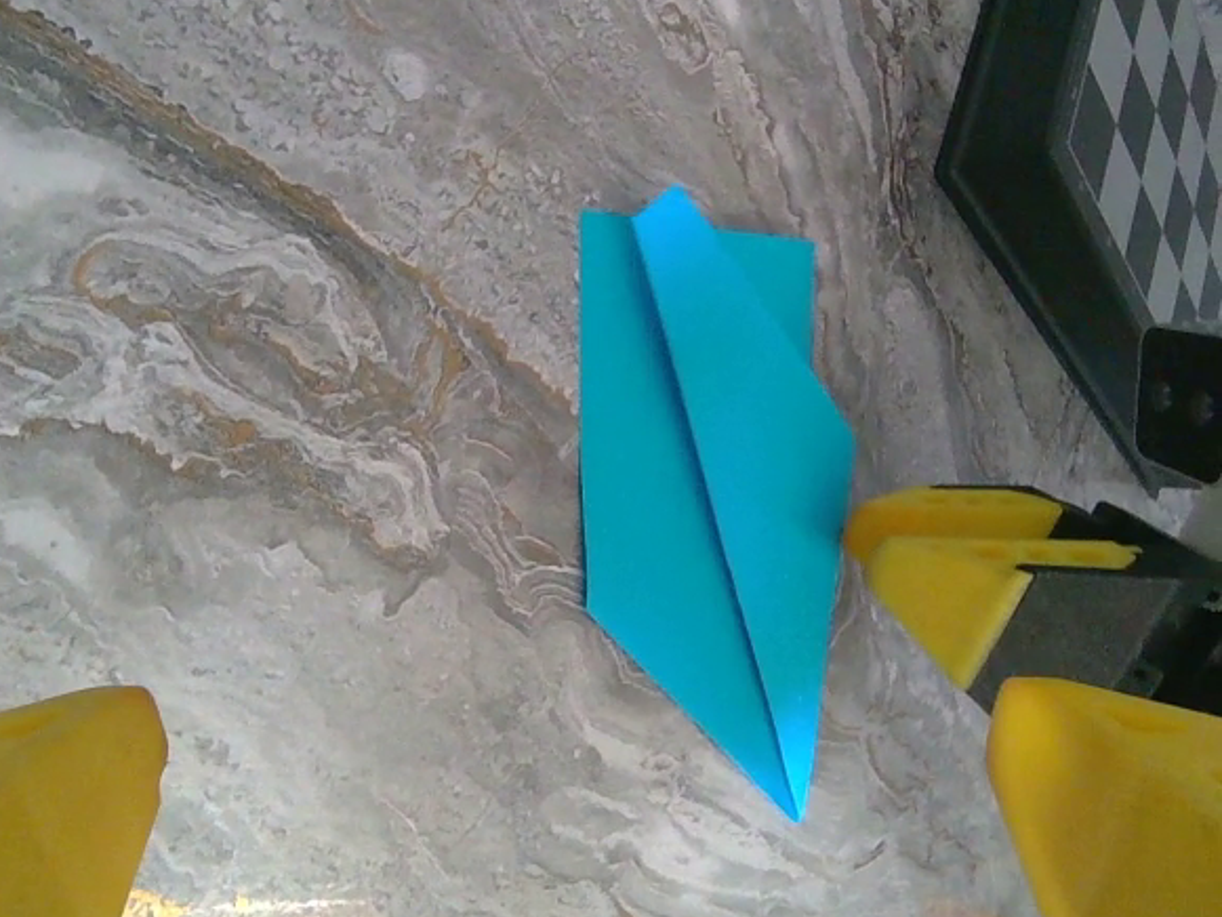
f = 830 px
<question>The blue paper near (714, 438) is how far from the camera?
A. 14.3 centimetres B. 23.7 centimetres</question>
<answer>B.</answer>
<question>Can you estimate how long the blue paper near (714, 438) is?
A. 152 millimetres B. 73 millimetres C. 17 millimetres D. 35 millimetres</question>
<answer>A.</answer>
